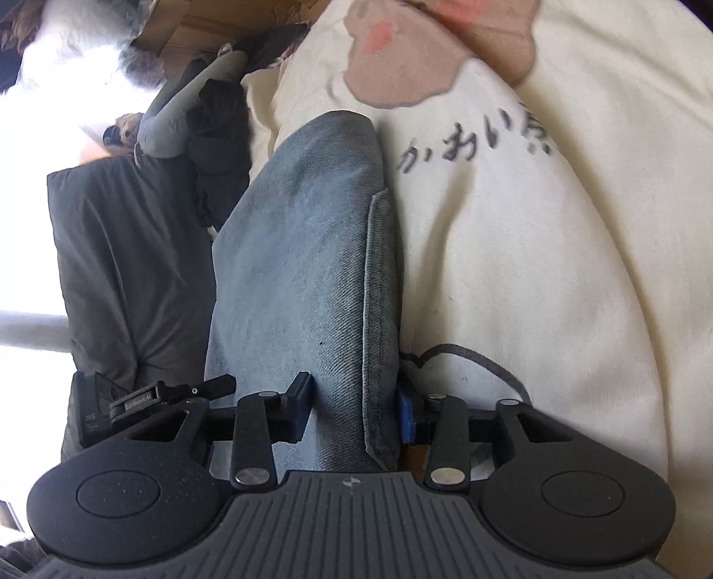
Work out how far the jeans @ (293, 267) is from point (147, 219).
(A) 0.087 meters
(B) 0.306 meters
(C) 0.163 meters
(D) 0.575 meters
D

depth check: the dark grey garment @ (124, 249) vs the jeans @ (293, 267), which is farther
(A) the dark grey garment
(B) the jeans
A

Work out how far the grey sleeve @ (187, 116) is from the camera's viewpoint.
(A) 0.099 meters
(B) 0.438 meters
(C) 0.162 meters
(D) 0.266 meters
B

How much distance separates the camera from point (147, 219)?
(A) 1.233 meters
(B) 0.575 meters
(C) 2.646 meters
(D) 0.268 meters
B

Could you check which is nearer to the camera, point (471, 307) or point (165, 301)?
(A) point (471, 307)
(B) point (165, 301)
A

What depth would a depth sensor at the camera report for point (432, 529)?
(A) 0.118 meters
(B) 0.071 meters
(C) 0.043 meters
C

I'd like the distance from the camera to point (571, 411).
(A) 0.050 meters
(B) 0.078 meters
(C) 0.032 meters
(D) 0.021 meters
B

